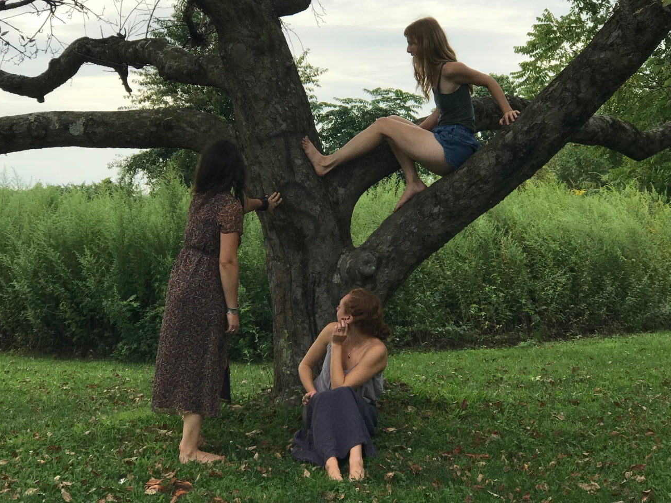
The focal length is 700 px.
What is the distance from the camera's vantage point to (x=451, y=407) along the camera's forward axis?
22.5 feet

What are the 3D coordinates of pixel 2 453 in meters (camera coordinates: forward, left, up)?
(5.42, 2.59, -1.57)

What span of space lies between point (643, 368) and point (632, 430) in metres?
3.68

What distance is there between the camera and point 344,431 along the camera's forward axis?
16.0ft

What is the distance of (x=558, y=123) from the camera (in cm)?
520

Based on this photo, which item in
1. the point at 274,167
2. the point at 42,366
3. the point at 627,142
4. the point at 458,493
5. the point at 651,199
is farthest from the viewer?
the point at 651,199

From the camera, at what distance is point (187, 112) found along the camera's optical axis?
22.1 ft

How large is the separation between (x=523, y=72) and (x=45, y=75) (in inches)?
751

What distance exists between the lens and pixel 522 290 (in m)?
13.6

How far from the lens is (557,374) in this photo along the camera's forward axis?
30.4ft

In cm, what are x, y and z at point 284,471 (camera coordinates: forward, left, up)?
(490, 36, -155)

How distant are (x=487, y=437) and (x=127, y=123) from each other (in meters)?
4.42

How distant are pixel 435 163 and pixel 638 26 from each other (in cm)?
176

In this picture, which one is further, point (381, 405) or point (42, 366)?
point (42, 366)

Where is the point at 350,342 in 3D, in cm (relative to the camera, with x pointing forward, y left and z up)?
(529, -11, -69)

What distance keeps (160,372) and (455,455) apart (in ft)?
7.68

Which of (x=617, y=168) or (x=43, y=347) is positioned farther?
(x=617, y=168)

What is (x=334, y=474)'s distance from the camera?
468cm

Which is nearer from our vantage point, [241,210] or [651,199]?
[241,210]

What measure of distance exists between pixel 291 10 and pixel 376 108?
85.3ft

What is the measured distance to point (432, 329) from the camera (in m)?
12.8

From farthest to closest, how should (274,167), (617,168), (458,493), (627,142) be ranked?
(617,168) > (627,142) > (274,167) > (458,493)

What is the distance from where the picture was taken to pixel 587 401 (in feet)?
24.7
